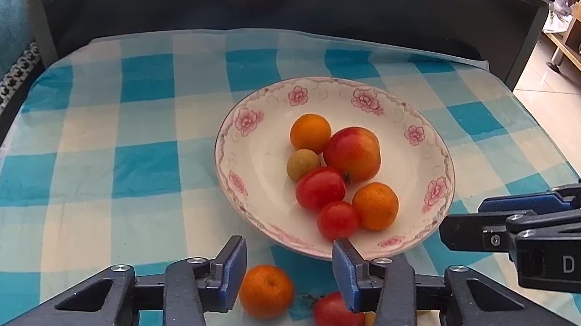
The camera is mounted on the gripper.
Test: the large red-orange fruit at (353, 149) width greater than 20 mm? Yes.
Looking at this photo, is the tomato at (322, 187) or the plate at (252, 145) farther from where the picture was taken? plate
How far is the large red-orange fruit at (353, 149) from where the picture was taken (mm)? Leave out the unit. 249
